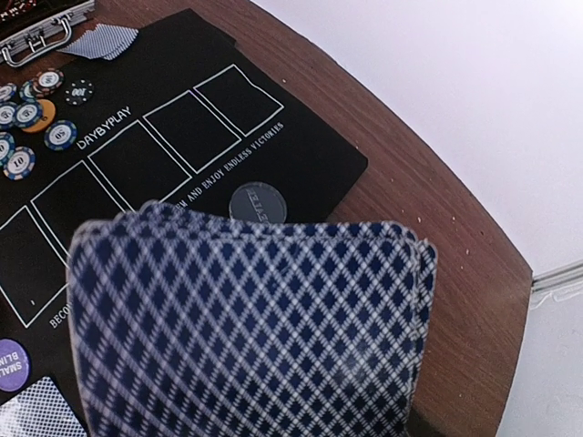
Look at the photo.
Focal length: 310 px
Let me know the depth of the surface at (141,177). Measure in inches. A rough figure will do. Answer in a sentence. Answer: Its depth is about 11 inches.
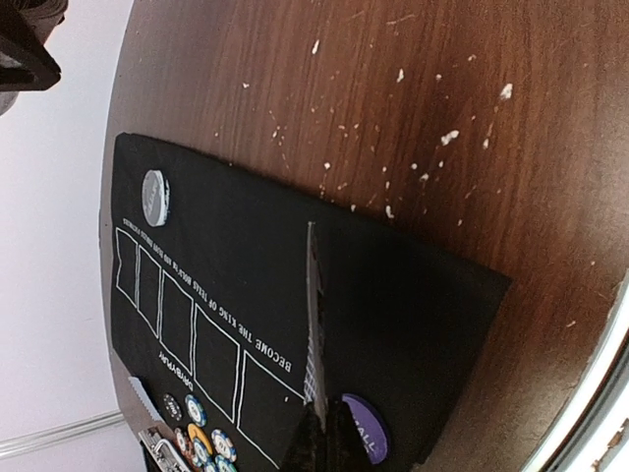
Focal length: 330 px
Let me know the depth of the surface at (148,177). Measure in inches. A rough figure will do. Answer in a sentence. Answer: Its depth is about 12 inches.
